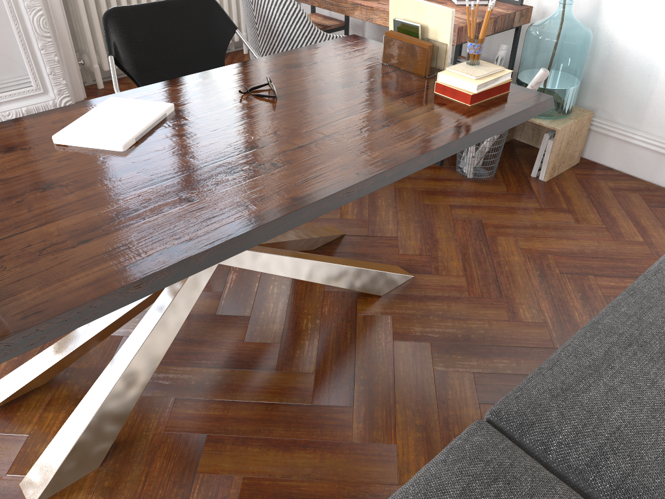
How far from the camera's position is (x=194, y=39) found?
268 cm

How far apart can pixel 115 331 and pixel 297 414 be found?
2.55 feet

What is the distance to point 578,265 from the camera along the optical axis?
245 centimetres

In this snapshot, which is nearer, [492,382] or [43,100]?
[492,382]

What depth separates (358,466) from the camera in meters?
1.67

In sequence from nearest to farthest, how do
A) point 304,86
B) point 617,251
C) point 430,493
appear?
1. point 430,493
2. point 304,86
3. point 617,251

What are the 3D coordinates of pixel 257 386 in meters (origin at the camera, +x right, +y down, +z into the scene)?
(-0.25, 0.41, 1.90)

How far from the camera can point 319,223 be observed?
8.87 ft

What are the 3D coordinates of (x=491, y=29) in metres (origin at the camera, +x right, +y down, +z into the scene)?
(0.80, -1.16, 2.88)

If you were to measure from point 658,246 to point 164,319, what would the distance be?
2.14m

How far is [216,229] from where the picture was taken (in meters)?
1.30

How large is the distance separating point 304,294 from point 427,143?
872 millimetres

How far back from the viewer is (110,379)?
5.62 ft

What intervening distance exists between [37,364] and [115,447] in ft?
1.30

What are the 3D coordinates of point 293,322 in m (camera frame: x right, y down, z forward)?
(-0.15, 0.23, 2.16)

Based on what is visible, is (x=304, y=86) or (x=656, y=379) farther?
(x=304, y=86)

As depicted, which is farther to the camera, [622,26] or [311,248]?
[622,26]

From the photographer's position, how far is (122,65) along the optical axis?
247 cm

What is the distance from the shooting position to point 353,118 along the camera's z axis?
181 cm

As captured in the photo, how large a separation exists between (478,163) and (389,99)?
125cm

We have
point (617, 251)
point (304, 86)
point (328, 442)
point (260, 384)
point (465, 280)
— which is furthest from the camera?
point (617, 251)

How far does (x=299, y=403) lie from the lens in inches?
72.8

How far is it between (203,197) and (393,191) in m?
1.67
